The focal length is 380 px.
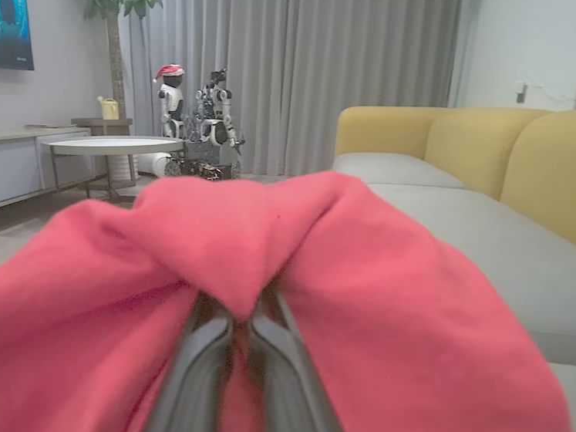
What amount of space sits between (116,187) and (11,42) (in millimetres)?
1212

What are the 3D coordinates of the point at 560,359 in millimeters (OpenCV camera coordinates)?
(420, 222, 609)

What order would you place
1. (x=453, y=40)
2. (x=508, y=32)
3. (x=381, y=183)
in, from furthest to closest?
(x=453, y=40) → (x=508, y=32) → (x=381, y=183)

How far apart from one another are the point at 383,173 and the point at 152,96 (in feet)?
9.469

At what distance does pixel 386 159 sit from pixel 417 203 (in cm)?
120.0

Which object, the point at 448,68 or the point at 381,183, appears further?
the point at 448,68

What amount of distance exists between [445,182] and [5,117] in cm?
260.6

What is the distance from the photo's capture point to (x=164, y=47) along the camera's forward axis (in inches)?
147.89

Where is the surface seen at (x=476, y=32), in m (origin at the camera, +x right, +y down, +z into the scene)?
(1.373, -1.351, 3.008)

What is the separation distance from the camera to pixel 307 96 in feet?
12.225

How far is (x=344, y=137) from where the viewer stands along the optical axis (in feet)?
9.773

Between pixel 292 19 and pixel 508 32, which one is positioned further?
pixel 292 19

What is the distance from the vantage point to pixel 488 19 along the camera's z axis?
2785mm

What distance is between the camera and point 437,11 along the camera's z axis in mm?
3459

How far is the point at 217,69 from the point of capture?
11.222 feet

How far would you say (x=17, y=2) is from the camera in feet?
7.186

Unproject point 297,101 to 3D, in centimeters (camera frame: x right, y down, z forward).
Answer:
(7.9, -109.9, 374.3)

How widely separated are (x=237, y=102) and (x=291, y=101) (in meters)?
0.534

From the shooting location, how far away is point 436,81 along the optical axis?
3.592m

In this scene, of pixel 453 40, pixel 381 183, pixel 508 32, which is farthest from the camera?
pixel 453 40

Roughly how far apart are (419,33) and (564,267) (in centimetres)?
323.5

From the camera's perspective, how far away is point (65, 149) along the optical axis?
182.5 centimetres
